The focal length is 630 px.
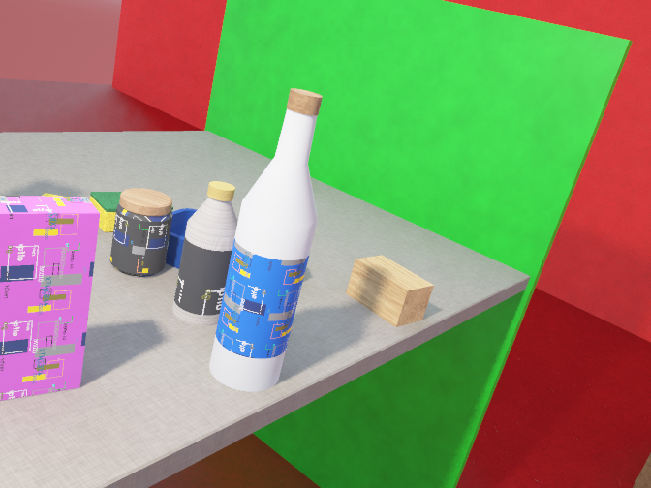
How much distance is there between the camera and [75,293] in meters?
0.543

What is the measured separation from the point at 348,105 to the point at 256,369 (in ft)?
2.862

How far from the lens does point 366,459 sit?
1.497 meters

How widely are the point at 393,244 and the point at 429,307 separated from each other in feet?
0.807

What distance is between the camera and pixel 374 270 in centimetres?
88.1

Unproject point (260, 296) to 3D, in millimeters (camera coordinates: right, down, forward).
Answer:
(-63, 51, 606)

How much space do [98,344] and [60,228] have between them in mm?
191

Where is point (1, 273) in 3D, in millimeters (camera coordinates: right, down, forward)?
(-259, 24, 498)

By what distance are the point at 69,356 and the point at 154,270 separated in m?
0.266

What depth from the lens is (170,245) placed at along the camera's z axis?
864 millimetres

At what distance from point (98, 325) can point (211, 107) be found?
3.476 feet

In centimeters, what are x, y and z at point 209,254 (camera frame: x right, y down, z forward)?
(-13.0, 1.1, 70.9)

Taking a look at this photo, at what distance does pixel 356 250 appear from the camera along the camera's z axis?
3.615 ft

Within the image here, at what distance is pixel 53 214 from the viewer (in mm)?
502

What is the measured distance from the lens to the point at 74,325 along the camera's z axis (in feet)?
1.822

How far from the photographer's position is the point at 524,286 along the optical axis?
118.8 cm

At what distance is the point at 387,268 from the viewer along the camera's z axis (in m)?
0.900

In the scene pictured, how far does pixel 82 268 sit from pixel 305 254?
204mm

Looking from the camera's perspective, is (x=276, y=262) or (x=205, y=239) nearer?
(x=276, y=262)
